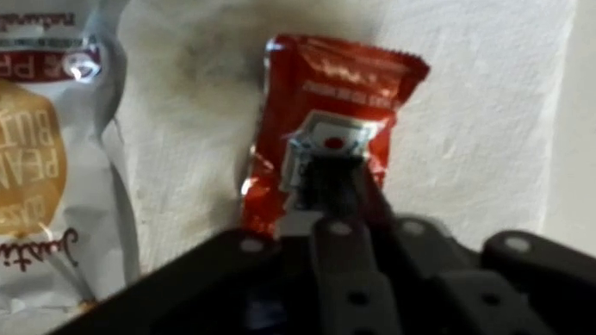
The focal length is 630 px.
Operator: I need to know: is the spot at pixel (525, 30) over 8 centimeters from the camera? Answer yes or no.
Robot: yes
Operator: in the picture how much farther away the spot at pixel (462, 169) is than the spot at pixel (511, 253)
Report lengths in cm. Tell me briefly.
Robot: 5.2 centimeters farther.
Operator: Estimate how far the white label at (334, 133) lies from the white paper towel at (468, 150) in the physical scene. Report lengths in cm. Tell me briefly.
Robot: About 4.2 centimeters apart.
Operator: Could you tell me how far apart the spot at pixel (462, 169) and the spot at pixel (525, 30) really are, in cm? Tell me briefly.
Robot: Just about 3.9 centimeters.
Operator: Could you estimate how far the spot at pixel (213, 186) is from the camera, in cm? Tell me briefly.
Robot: It's roughly 16.7 centimeters from the lens.
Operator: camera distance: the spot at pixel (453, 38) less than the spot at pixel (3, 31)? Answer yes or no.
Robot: no
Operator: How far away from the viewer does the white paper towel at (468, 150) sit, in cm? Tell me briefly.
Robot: 17.5 centimeters from the camera.
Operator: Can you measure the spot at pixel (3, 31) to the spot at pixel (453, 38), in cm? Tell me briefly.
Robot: 10.8 centimeters or so.
